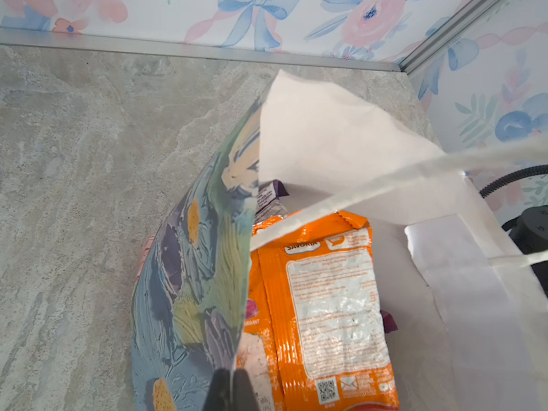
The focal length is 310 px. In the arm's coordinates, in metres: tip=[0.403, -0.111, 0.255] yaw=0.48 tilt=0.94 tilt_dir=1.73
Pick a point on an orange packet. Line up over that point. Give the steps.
Orange packet: at (320, 322)
Going straight down, the gripper lands at: (152, 369)
Error right in the picture ≈ 0.075 m
Error up in the picture ≈ 0.023 m
Picture right, in the arm's axes = (cos(yaw), sin(yaw)) = (cos(0.48), sin(0.48)) = (0.887, 0.462)
Picture up, in the arm's axes = (-sin(yaw), cos(yaw)) = (-0.462, 0.887)
Move = error right × picture right + error up × picture up = 0.075 × (0.887, 0.462) + 0.023 × (-0.462, 0.887) = (0.056, 0.055) m
Goal = tip + move = (0.403, -0.111) + (0.056, 0.055) = (0.459, -0.056) m
Distance to move = √(0.056² + 0.055²) = 0.078 m
Lined up before the move (within 0.02 m)? 0.078 ≥ 0.02, so no
